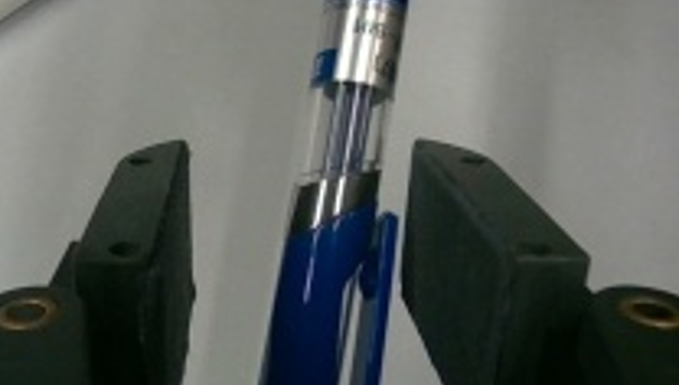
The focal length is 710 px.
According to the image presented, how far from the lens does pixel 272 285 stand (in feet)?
0.53

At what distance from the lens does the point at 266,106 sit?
175 millimetres

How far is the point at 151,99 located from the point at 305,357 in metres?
0.11

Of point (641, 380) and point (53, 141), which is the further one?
point (53, 141)

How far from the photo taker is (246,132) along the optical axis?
6.81 inches

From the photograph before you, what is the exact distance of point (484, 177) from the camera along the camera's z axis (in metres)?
0.09

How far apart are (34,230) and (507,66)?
0.12 metres

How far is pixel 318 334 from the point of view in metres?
0.09

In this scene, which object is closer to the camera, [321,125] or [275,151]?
[321,125]

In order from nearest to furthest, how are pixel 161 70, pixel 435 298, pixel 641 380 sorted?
pixel 641 380
pixel 435 298
pixel 161 70

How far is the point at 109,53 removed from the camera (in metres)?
0.18

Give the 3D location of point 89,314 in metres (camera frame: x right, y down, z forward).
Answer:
(-0.027, 0.013, 0.074)

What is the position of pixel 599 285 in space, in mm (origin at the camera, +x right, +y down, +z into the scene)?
(55, 20, 160)

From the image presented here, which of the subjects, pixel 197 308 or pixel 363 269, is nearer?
pixel 363 269

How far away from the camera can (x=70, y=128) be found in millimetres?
174

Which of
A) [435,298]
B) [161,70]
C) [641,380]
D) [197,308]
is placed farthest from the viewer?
[161,70]

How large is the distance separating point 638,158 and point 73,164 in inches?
5.23

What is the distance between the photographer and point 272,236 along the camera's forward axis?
16.4 centimetres

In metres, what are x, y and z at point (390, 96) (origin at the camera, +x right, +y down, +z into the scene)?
(0.006, -0.012, 0.093)

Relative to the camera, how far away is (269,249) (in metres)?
0.16

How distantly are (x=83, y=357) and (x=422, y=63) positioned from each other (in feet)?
0.43

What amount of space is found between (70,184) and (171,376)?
100mm
